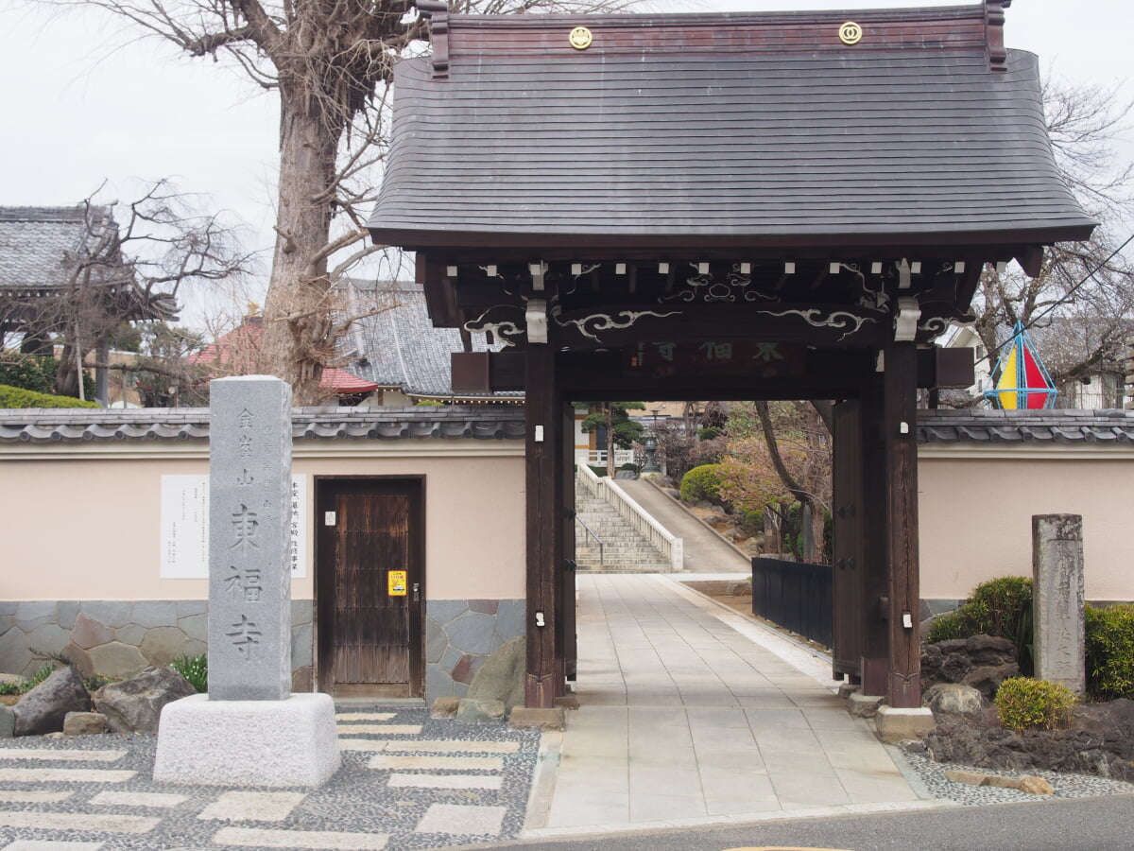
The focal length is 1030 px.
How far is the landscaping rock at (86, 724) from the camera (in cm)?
853.9
